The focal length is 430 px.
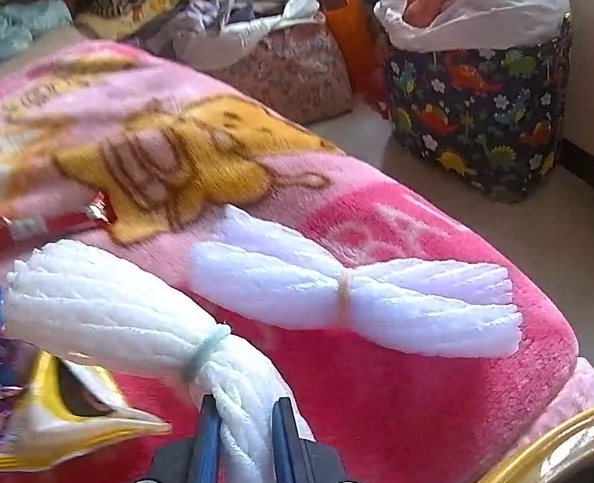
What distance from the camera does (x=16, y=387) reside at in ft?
0.51

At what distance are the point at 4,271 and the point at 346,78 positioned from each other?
1375 millimetres

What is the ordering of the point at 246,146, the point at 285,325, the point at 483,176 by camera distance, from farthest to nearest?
the point at 483,176 → the point at 246,146 → the point at 285,325

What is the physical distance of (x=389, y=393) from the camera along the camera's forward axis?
0.573ft

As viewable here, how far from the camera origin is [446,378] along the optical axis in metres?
0.18

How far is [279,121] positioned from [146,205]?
0.15m

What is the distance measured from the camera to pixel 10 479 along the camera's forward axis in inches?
5.34

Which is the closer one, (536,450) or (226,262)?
(536,450)

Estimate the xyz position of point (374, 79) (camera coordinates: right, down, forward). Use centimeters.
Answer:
(29.5, -60.4, 147.5)

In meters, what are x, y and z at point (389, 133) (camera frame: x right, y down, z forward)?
(0.303, -0.353, 1.326)

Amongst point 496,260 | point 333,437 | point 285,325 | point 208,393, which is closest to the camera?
point 208,393

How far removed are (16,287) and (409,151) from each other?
122.5 cm

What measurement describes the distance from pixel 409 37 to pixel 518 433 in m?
0.93

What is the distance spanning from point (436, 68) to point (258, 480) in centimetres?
103.4

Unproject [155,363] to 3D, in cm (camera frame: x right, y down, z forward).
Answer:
(-4.1, 3.5, 11.6)

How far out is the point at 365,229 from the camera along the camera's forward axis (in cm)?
24.9

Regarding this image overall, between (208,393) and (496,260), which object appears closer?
(208,393)

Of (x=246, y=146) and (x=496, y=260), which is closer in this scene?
(x=496, y=260)

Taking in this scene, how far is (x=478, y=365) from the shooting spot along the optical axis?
18.3cm

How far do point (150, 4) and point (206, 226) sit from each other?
147.8 centimetres

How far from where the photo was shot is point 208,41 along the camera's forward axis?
3.693 ft

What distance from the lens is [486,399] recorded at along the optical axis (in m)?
0.17

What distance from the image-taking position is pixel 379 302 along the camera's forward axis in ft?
0.58
